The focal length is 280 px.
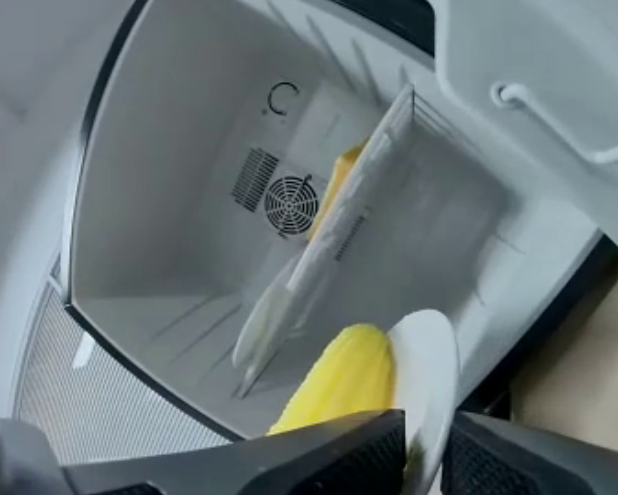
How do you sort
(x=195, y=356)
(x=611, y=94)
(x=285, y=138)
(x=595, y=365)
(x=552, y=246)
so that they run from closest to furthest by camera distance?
(x=611, y=94) < (x=595, y=365) < (x=552, y=246) < (x=195, y=356) < (x=285, y=138)

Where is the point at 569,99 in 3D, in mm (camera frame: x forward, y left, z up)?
(58, -77, 53)

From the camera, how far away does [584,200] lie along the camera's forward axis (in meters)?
0.06

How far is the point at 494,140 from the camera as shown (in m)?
0.17

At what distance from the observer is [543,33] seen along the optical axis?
0.06m

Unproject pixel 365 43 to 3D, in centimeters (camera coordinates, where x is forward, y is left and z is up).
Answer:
(16.9, -2.8, 13.9)

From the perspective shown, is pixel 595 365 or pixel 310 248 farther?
pixel 310 248

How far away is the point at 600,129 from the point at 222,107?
1.358 ft

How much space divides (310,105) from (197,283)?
1.012 ft

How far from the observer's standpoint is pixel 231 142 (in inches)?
16.65

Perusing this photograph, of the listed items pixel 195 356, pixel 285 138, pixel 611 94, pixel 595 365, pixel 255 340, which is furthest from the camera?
pixel 285 138

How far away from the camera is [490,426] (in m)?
0.07

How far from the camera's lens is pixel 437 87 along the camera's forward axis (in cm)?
15.8

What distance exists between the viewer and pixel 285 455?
6.6 centimetres

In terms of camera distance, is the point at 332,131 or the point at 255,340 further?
the point at 332,131

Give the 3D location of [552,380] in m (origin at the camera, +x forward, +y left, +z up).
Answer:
(0.140, -0.179, -0.103)

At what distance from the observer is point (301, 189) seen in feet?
1.32

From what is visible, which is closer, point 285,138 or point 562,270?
point 562,270

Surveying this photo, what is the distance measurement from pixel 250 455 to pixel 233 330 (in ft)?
1.16

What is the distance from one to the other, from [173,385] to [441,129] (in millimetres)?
376

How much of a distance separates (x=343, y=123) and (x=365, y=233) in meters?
0.15

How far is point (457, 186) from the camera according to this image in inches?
12.83

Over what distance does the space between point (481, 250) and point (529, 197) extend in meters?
0.10
